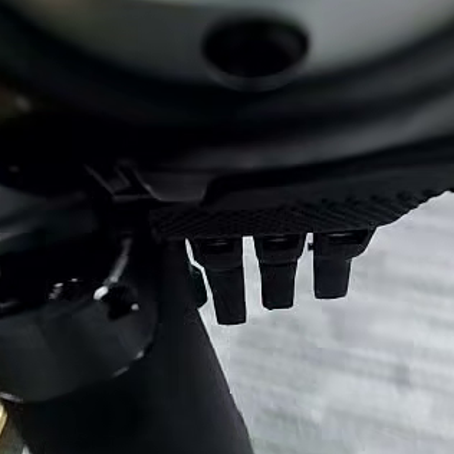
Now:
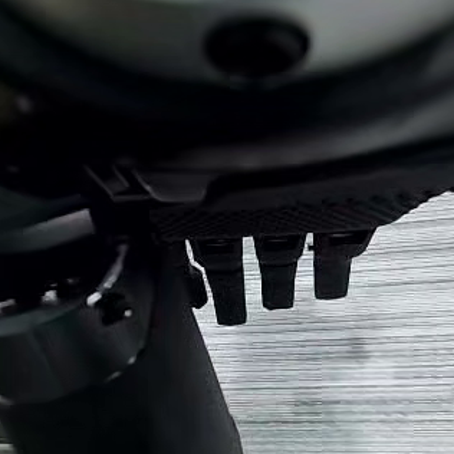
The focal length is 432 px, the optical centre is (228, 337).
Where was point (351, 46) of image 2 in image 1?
on the gripper
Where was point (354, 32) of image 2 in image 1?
on the gripper
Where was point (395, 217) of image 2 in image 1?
on the gripper
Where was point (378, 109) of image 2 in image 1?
on the gripper
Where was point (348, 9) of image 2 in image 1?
on the gripper
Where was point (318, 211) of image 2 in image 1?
on the gripper
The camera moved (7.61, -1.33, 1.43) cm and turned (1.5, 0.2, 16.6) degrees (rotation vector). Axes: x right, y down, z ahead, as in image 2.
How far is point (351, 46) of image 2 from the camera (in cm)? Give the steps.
In image 1: it moves with the camera, so can't triangulate
Estimated depth ≈ 4.3 cm
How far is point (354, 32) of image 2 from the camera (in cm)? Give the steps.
In image 1: it moves with the camera, so can't triangulate
Estimated depth ≈ 4.2 cm
